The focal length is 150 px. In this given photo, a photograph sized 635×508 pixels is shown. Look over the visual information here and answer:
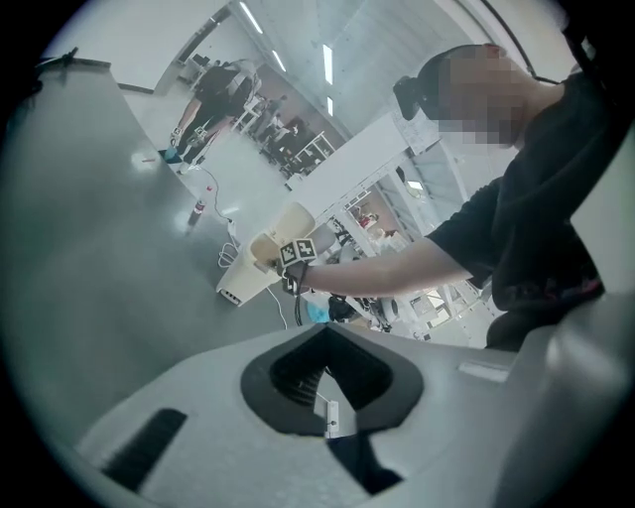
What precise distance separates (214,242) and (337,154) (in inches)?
37.11

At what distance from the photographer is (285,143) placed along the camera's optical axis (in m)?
4.400

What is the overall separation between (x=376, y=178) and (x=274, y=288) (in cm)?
102.5

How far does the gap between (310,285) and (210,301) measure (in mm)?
640

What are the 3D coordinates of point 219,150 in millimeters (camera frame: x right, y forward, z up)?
(-1983, 2277, 1974)

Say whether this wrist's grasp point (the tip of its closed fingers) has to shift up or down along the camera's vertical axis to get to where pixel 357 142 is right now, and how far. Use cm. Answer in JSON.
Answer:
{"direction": "up", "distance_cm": 62.8}

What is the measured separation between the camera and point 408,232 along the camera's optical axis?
5.031 ft

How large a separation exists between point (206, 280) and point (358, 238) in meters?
1.010

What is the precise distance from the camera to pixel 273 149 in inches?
171.69

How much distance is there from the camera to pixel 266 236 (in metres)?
0.752

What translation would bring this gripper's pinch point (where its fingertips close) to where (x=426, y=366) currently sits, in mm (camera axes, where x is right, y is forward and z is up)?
(36, -64, 5)

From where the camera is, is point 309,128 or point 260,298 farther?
point 309,128

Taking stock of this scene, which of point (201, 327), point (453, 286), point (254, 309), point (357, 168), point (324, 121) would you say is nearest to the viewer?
point (201, 327)

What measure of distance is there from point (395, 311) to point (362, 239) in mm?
1013

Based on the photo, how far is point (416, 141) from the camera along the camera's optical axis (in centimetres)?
64.1

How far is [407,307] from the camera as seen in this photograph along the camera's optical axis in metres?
1.350

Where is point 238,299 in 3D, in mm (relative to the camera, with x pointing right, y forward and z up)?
(-449, 736, -264)

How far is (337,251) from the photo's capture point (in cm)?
137.8

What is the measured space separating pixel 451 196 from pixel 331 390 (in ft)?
5.901

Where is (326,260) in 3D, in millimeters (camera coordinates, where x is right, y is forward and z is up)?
(54, 1362, -88)

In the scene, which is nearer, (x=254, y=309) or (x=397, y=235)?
(x=254, y=309)

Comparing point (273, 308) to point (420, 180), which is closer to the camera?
point (273, 308)

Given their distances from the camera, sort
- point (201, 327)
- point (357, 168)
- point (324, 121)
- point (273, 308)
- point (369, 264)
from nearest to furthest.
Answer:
point (369, 264) < point (201, 327) < point (357, 168) < point (273, 308) < point (324, 121)

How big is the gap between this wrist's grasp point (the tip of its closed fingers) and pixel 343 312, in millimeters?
1681

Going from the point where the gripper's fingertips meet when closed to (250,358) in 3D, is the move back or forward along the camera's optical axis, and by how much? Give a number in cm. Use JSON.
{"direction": "back", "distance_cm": 5.0}

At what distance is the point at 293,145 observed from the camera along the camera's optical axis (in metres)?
4.504

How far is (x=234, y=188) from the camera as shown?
6.789ft
